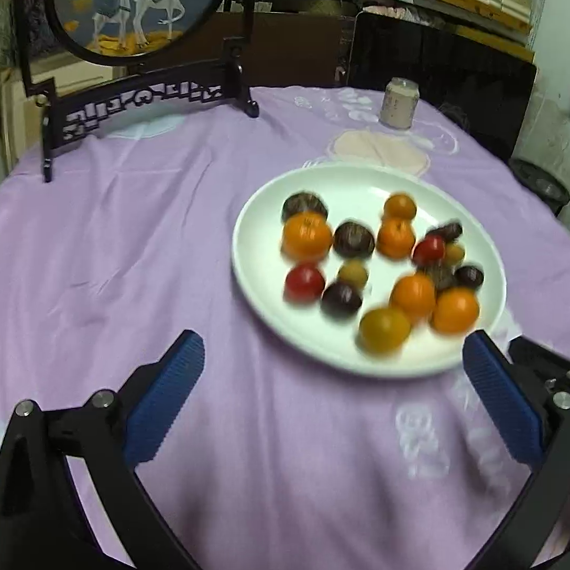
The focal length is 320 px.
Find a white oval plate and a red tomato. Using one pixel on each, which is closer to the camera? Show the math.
White oval plate: at (353, 192), depth: about 37.3 cm
Red tomato: at (304, 282), depth: about 24.6 cm
Depths: 24.6 < 37.3
Closer: red tomato
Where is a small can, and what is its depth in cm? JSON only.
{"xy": [400, 93], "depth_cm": 53.8}
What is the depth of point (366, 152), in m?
0.481
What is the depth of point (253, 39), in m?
1.002
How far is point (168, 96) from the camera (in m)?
0.469
